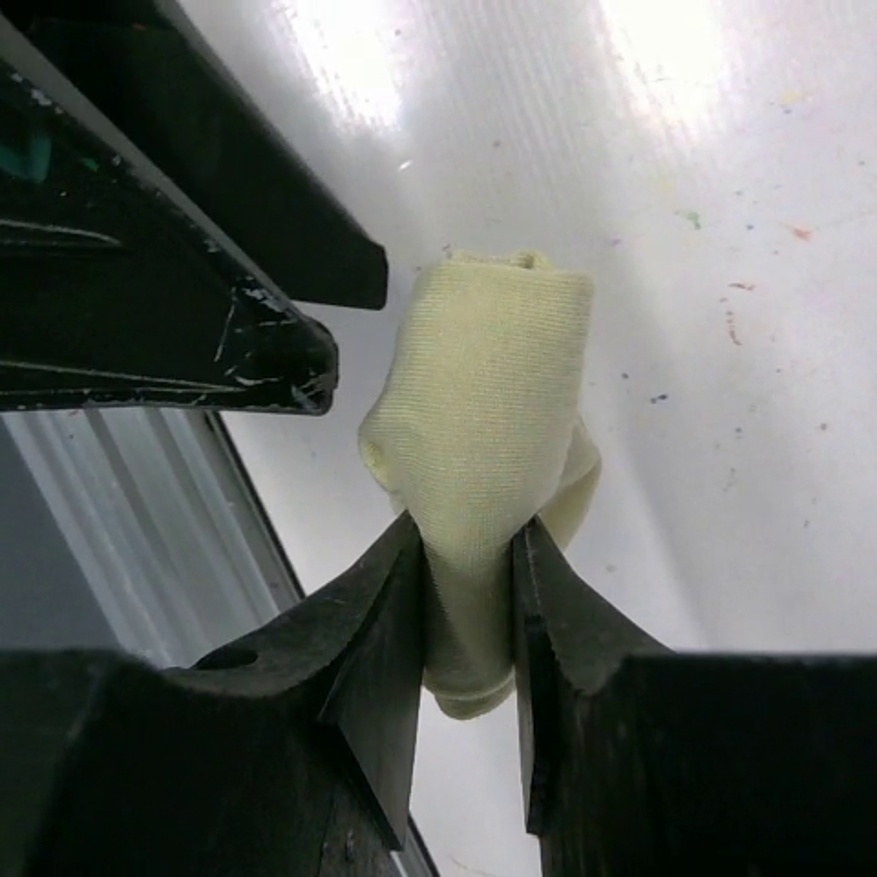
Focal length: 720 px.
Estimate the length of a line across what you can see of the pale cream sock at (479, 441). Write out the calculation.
True size ≈ 8.3 cm
Opposite edges: (473, 256), (488, 708)
Size in the image = √((488 - 473)² + (708 - 256)²) = 452 px
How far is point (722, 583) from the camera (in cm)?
29.7
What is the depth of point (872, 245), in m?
0.26
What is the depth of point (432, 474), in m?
0.12
